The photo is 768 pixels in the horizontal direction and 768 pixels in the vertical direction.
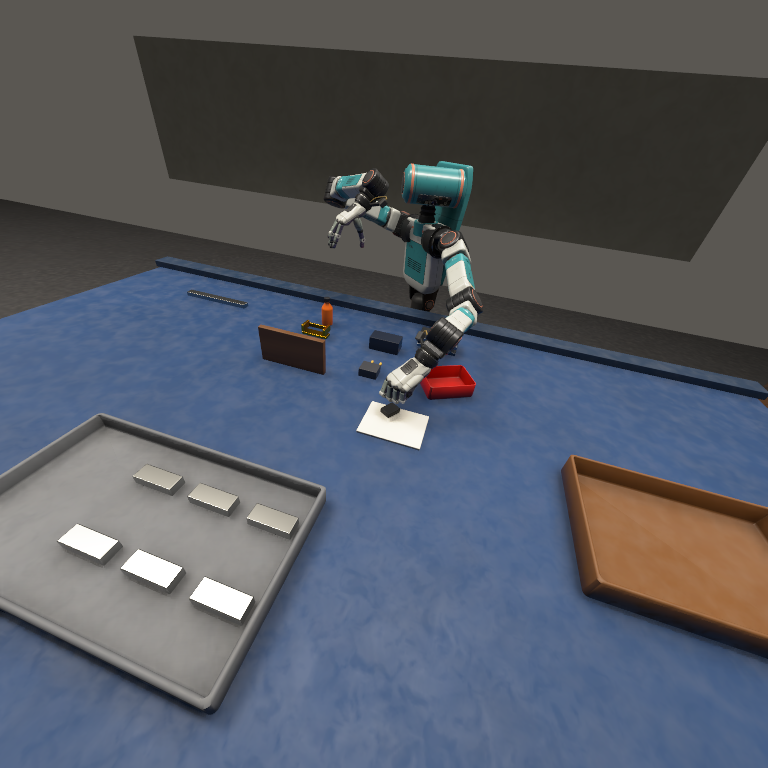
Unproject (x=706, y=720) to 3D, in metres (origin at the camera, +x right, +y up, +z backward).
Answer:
(0.458, -0.478, -0.462)

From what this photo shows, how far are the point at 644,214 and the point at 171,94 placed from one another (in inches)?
470.64

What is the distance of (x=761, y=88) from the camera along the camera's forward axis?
223.37 inches

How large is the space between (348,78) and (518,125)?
389.8 cm

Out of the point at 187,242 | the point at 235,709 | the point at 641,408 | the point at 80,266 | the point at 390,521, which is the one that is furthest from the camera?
the point at 187,242

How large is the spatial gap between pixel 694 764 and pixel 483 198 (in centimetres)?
904.8

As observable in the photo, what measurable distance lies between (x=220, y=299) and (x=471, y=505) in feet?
4.129

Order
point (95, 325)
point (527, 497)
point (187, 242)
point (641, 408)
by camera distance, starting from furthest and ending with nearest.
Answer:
point (187, 242), point (95, 325), point (641, 408), point (527, 497)

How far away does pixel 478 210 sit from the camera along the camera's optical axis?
7.922 m

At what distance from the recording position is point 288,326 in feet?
4.165

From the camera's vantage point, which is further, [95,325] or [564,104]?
[564,104]

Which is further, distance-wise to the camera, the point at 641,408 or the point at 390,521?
the point at 641,408

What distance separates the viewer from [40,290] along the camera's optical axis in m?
3.242

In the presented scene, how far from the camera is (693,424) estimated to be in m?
1.013

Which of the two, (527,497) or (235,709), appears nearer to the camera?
(235,709)

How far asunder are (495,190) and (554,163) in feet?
4.087

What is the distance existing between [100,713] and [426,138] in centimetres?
936.0

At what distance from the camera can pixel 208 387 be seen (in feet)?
3.067

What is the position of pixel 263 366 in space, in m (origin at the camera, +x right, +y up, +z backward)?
(-0.386, 0.056, -1.042)

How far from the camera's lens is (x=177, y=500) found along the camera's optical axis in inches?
25.20

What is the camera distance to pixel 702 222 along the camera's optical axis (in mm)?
6857

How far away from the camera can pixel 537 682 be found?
1.567 ft

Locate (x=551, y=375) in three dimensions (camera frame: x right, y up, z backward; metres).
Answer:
(0.600, 0.030, -1.164)
